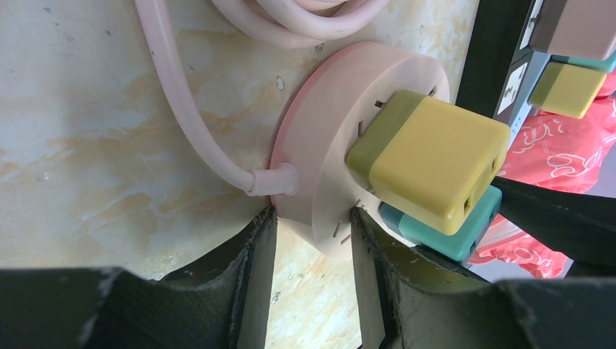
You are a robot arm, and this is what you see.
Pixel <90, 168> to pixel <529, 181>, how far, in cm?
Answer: approximately 51.0 centimeters
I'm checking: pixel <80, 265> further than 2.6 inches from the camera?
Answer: yes
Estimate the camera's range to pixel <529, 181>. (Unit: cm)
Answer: approximately 44.0 centimeters
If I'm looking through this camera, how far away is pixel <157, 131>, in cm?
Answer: approximately 9.7 centimeters
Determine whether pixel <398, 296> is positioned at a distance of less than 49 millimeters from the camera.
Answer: no
